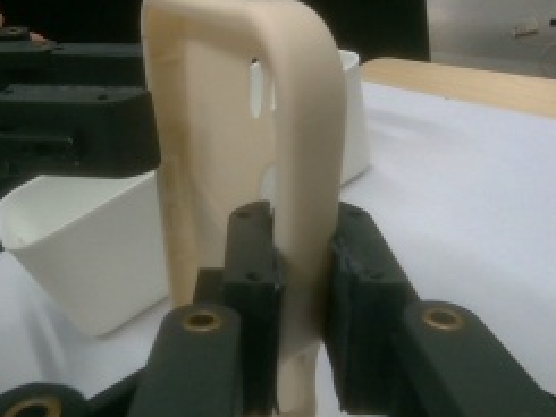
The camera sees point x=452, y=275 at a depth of 30.3 cm.
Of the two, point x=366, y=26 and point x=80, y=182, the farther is point x=366, y=26.
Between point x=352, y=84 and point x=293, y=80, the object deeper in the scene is point x=352, y=84.
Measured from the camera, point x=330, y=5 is 121.2 cm away.
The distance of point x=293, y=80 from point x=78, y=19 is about 91.1 cm.
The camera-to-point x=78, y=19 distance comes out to 84.9 cm.
